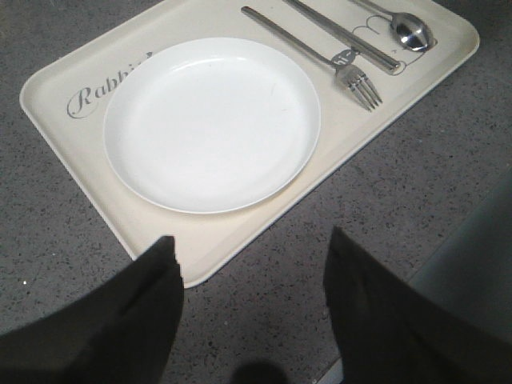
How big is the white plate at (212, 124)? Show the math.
Real size ≈ 18.2 cm
Edges: (104, 125), (319, 125)
Size in pixels = 319 - 104 = 215 px
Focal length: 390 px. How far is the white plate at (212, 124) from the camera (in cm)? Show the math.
Distance from the camera = focal length · real size / size in pixels = 390 · 18.2 / 215 = 33.0 cm
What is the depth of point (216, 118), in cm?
35.4
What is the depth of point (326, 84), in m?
0.368
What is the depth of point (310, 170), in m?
0.323
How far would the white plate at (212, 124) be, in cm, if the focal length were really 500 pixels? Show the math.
Distance from the camera = focal length · real size / size in pixels = 500 · 18.2 / 215 = 42.3 cm
